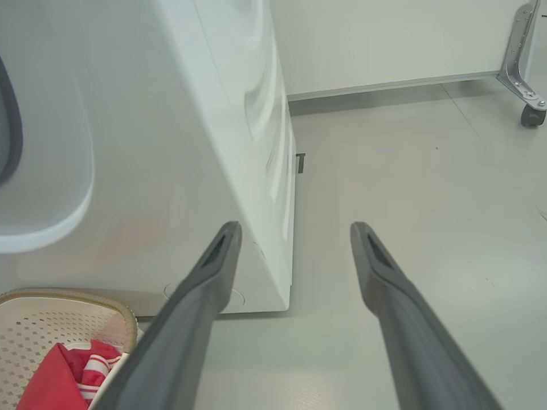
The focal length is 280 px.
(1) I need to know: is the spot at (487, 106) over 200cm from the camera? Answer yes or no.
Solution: No.
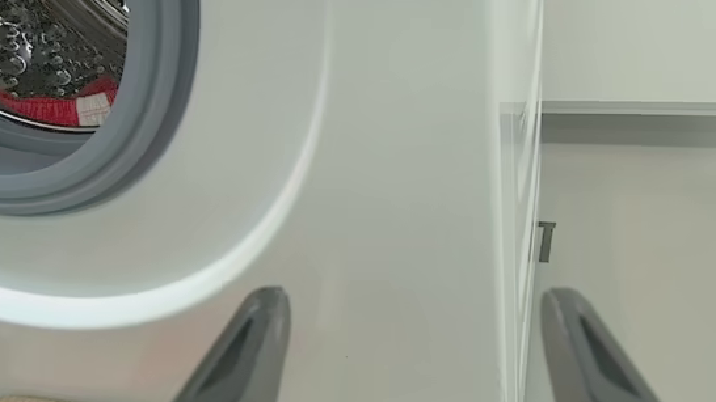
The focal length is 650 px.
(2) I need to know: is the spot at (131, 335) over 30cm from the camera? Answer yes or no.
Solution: Yes.
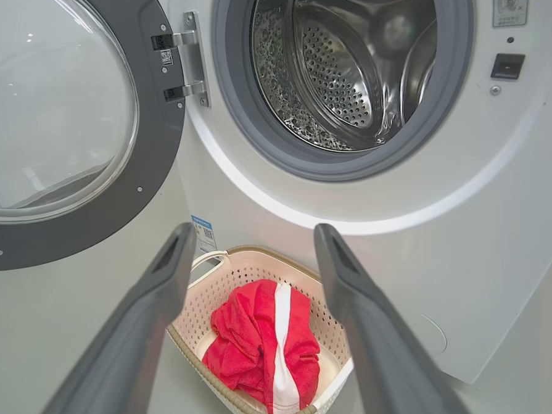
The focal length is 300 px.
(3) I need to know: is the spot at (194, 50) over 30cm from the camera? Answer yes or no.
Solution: Yes.
